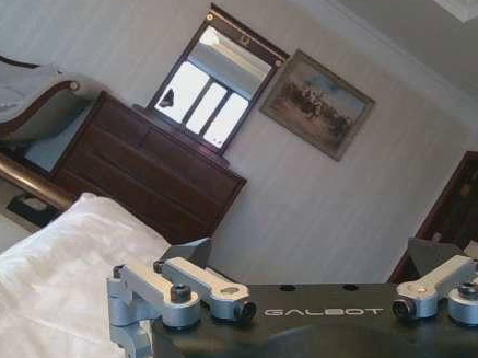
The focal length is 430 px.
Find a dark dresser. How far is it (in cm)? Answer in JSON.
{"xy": [144, 169], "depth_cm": 292.9}
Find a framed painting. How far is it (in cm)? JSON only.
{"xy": [317, 104], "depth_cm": 356.1}
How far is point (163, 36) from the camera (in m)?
3.344
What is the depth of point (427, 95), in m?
3.715
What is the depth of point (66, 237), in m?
1.107
